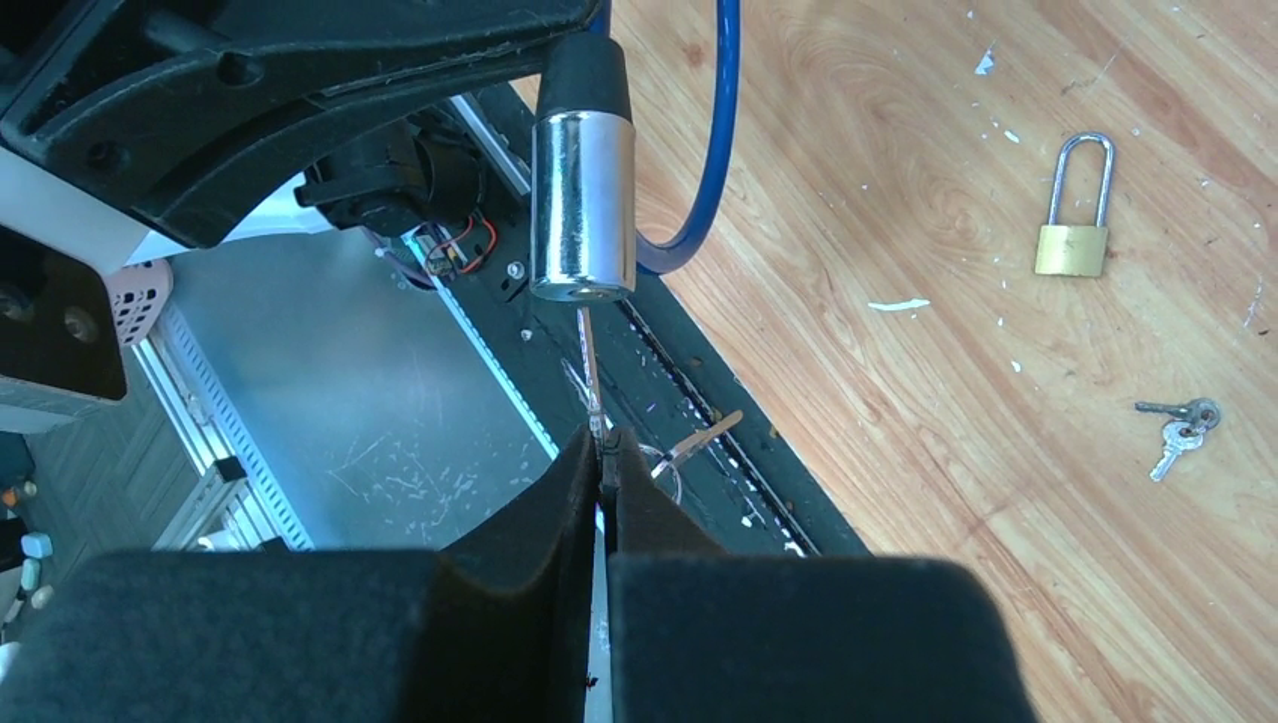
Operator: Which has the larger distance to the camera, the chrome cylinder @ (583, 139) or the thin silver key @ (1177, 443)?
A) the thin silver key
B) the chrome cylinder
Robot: A
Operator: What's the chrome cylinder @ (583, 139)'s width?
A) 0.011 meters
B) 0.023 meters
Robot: B
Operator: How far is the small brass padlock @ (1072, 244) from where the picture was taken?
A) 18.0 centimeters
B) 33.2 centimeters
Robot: B
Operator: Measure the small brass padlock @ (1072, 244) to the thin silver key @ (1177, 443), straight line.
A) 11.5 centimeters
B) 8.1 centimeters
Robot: A
